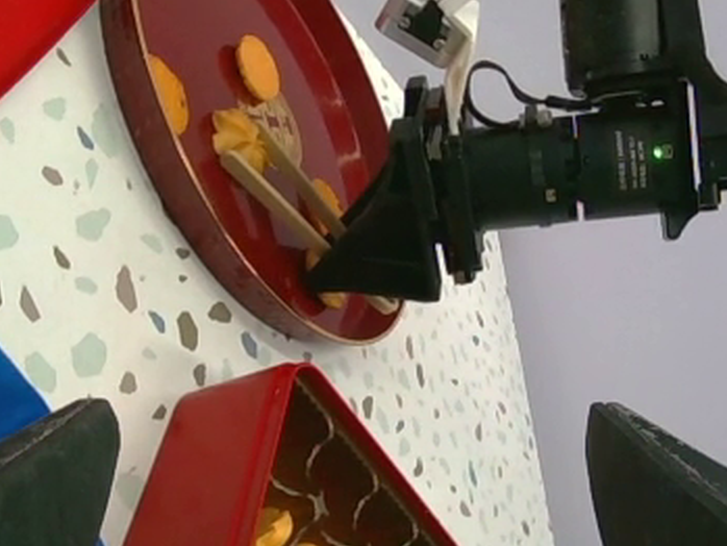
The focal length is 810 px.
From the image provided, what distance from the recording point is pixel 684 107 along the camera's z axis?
0.390m

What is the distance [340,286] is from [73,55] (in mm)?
187

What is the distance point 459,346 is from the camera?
727mm

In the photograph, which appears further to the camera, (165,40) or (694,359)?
(694,359)

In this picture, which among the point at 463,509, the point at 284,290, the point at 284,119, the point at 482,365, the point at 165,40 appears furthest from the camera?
the point at 482,365

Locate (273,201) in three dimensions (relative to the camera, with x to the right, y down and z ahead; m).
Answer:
(-0.050, -0.040, 0.462)

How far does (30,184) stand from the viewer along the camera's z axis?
319 mm

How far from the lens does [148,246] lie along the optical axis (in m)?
0.373

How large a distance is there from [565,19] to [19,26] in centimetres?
26.5

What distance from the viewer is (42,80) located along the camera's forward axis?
0.343 m

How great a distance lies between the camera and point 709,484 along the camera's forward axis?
0.100m

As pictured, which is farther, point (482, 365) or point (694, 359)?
point (694, 359)

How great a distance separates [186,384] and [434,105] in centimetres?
19.0

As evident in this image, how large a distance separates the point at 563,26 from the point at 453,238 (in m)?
0.127

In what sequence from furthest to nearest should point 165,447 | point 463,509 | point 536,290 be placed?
point 536,290
point 463,509
point 165,447

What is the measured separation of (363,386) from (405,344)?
9.4cm

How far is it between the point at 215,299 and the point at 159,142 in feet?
0.268

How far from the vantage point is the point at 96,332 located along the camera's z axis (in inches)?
12.85

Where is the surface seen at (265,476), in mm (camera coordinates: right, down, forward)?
(-35, 74, 295)

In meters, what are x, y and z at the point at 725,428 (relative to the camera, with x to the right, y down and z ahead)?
(0.375, 0.161, 0.819)

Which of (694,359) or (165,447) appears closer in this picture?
(165,447)

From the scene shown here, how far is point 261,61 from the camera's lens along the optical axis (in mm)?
510

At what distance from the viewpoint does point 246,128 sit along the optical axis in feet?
1.511
